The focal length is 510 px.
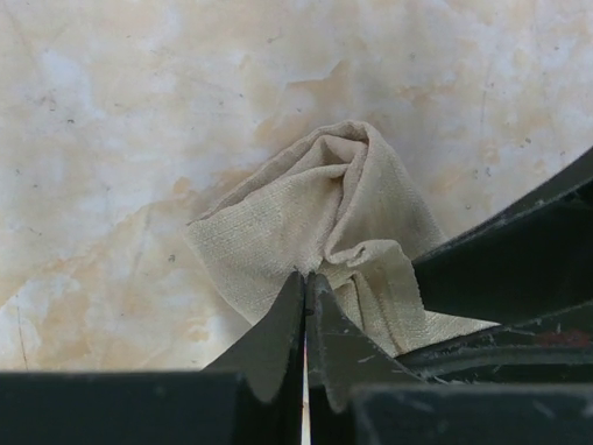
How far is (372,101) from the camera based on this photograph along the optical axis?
0.206 meters

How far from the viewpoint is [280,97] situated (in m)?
0.193

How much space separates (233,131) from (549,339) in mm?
127

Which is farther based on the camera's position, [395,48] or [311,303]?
[395,48]

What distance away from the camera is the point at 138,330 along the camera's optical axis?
176 millimetres

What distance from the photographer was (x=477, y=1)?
22.4cm

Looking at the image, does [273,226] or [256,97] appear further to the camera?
[256,97]

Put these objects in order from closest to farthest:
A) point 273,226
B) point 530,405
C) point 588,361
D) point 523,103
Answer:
point 530,405, point 588,361, point 273,226, point 523,103

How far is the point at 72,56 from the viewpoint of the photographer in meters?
0.169

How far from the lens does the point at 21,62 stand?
0.539 ft

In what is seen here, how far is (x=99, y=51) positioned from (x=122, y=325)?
0.094 m

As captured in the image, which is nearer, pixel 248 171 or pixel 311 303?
pixel 311 303

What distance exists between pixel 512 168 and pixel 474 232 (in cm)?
9.5

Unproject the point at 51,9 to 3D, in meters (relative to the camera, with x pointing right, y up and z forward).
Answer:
(-0.081, 0.070, 0.167)

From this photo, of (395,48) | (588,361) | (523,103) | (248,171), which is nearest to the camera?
(588,361)

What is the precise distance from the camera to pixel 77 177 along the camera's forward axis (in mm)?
170

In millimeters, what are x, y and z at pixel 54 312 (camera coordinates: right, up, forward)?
(-80, -30, 167)

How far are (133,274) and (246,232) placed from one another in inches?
1.81

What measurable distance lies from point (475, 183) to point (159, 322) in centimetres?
14.6

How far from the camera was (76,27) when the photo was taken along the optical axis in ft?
0.556

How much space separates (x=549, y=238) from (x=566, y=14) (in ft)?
0.515

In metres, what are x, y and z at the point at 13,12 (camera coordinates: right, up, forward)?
(-0.092, 0.068, 0.163)

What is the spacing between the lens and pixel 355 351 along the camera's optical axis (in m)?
0.088
